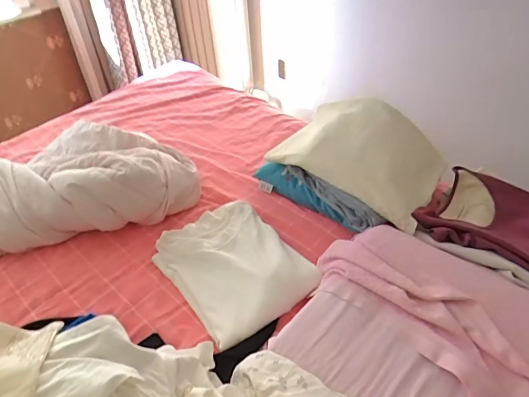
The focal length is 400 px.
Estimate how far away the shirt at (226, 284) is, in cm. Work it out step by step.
Edge pixels: (203, 212), (281, 316)
Physical size ≈ 27.4 cm
Size in the image = sqrt((281 - 203)^2 + (316 - 212)^2) = 130 px
Distance = focal length * physical size / size in the image = 400 * 27.4 / 130 = 84.3 cm
